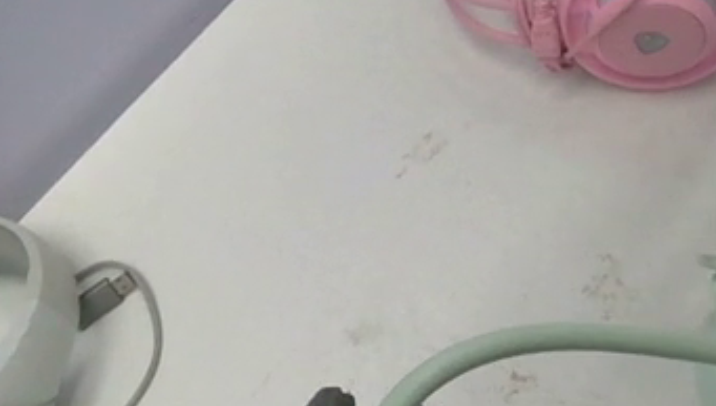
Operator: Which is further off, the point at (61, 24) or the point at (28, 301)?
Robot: the point at (61, 24)
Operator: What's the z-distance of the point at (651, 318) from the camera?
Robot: 18.0 inches
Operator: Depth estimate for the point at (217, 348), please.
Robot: 21.2 inches
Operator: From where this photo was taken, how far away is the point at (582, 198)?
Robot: 19.8 inches
